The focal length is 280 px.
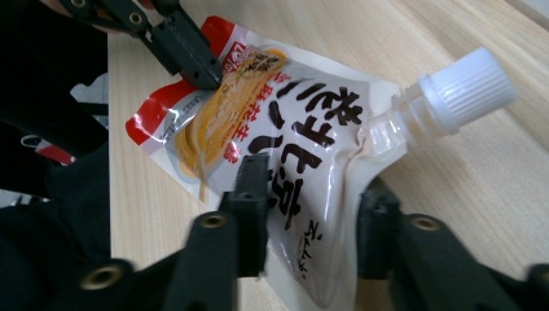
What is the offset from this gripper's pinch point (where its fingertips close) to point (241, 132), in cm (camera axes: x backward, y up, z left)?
(-0.7, 1.6, 2.3)

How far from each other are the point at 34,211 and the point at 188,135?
210 millimetres

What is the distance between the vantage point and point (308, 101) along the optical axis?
0.106 meters

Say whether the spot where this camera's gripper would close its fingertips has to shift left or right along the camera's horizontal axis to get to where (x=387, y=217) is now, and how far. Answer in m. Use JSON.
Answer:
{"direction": "right", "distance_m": 0.017}

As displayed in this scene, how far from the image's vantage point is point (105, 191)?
8.44 inches

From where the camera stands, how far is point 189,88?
0.516 ft

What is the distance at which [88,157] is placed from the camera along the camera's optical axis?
23.8cm

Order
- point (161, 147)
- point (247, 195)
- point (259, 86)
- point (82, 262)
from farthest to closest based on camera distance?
point (82, 262) → point (161, 147) → point (259, 86) → point (247, 195)

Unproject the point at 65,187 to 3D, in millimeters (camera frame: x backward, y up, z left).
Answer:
(-240, -27, 179)

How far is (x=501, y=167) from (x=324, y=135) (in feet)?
0.213

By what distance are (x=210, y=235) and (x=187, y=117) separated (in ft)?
0.337

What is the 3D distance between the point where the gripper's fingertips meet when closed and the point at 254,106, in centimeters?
3.3

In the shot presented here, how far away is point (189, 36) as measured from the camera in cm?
14.5

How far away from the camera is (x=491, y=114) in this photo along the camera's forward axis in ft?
0.341

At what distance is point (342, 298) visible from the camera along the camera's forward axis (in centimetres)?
7.8

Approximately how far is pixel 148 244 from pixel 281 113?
0.095 meters

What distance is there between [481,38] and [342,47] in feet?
0.193

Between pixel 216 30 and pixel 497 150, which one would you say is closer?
pixel 497 150

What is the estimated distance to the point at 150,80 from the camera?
198mm

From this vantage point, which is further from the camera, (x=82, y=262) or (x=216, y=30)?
(x=82, y=262)

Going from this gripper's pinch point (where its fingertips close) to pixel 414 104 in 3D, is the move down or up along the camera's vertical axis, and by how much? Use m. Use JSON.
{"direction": "up", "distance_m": 0.022}

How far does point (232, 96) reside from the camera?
133 millimetres

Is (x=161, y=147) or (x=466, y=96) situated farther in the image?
(x=161, y=147)

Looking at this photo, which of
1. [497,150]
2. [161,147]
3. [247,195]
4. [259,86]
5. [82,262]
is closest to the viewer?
[247,195]

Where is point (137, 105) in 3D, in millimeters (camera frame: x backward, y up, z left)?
(-192, 34, 93)

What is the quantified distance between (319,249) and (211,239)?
0.100 feet

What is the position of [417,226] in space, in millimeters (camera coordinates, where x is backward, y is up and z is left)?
(-62, -16, -32)
